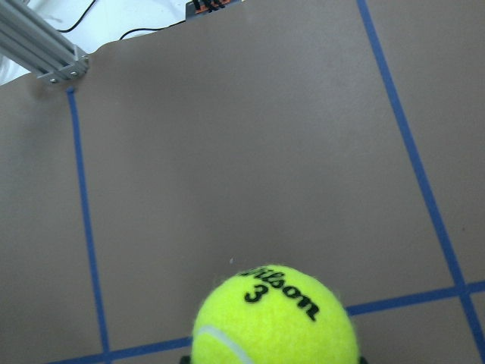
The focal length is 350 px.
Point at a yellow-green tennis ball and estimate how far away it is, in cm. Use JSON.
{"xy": [271, 315], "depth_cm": 12.5}
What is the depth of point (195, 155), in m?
0.46
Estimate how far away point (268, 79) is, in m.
0.45
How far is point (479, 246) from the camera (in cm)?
35.9
